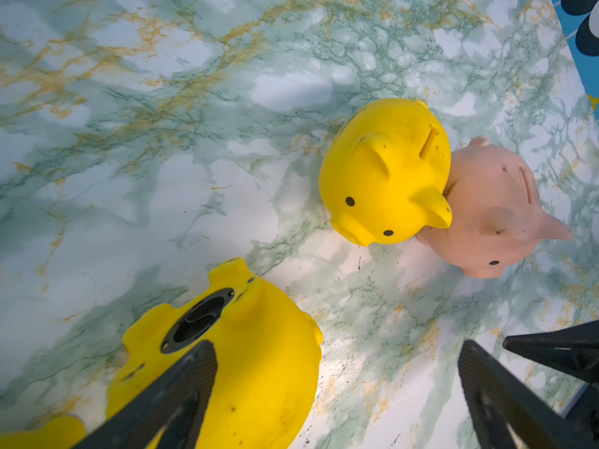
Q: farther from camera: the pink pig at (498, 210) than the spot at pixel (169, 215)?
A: nope
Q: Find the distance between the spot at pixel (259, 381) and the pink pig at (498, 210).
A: About 19.7 centimeters, straight-line.
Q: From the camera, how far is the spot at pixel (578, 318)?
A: The camera is 32.2 centimeters from the spot at pixel (578, 318).
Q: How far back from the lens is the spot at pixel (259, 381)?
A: Looks like 12.4 centimeters.
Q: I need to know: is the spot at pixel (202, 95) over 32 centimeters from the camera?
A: nope
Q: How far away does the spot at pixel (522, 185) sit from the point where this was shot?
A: Close to 18.1 centimeters.
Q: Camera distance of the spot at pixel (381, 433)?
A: It's roughly 23.9 centimeters from the lens.
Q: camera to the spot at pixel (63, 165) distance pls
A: It's roughly 20.3 centimeters from the lens.
